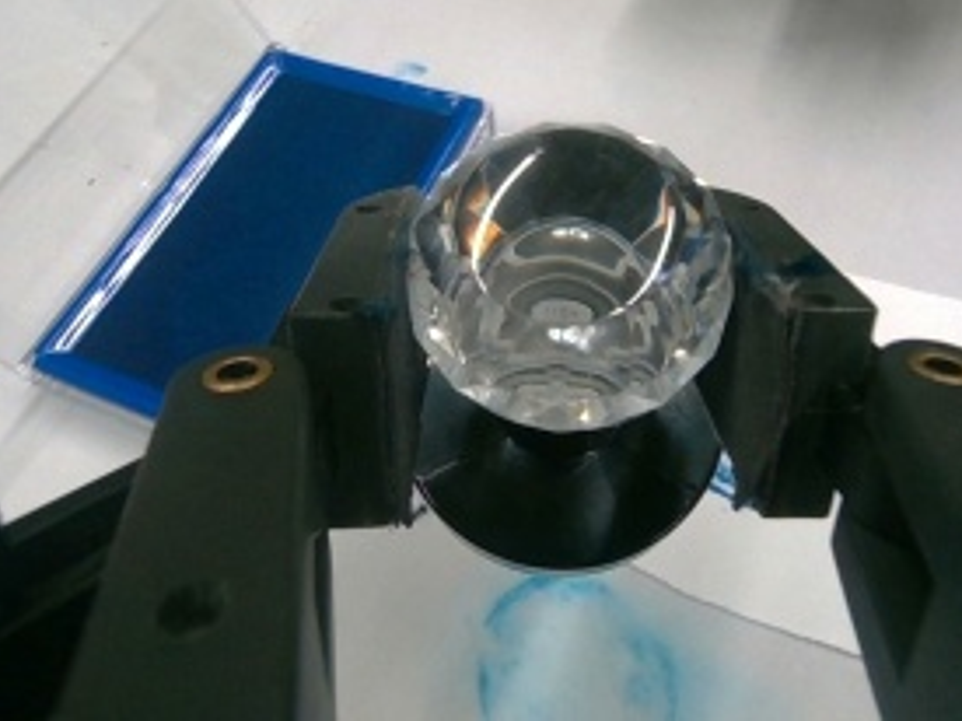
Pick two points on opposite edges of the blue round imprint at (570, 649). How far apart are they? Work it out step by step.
True span ≈ 4.4 cm
Edge pixels: (481, 649), (669, 649)
Apparent span = 669 - 481 = 188 px
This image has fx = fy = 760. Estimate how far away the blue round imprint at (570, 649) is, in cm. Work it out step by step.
Distance from the camera = focal length * true span / apparent span = 760 * 4.4 / 188 = 17.8 cm
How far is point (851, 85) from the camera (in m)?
0.262
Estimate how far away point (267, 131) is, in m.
0.250
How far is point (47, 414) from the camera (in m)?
0.220
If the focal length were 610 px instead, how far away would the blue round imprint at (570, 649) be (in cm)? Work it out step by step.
Distance from the camera = focal length * true span / apparent span = 610 * 4.4 / 188 = 14.3 cm
